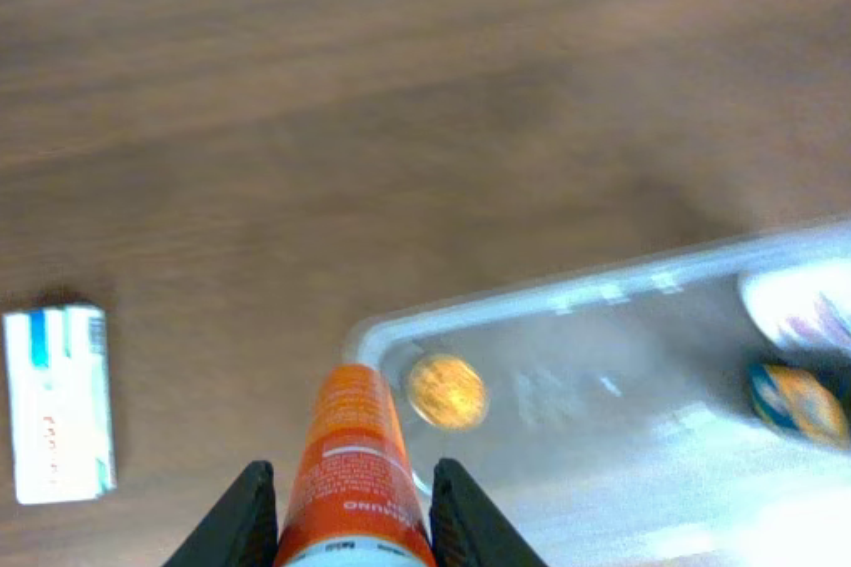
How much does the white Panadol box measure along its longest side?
0.123 m
